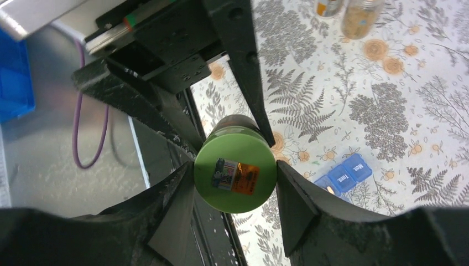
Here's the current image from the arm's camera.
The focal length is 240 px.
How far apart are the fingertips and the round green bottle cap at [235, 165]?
approximately 0.011 m
